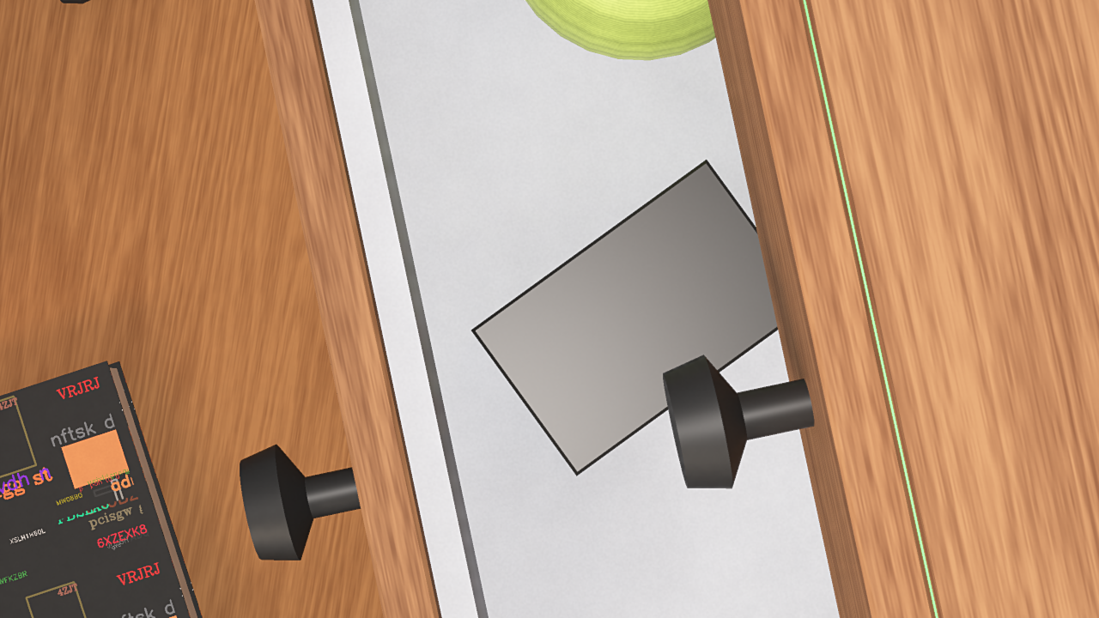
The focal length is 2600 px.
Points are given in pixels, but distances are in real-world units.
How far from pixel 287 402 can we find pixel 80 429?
0.072 meters

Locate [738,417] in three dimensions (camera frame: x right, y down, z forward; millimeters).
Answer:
(38, 22, 525)

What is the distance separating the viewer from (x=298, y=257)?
0.898 metres

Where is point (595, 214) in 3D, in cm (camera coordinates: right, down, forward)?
(1.1, -2.4, 64.7)

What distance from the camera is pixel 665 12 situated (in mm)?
593

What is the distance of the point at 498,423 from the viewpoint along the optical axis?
645 millimetres

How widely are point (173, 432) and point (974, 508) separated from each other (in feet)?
1.508

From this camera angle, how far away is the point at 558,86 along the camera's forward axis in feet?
2.124

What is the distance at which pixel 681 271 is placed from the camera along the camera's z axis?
615mm

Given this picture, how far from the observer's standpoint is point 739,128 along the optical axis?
0.557 metres

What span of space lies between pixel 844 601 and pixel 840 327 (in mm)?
75

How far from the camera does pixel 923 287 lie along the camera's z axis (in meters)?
0.488

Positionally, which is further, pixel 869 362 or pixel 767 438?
pixel 767 438

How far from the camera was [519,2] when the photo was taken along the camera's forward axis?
25.51 inches

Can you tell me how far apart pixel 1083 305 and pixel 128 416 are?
1.539 ft

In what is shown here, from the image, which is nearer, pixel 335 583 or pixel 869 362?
pixel 869 362

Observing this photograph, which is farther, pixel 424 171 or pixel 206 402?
pixel 206 402

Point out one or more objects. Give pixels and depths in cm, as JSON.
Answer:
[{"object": "box", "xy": [634, 317], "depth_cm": 61.5}]
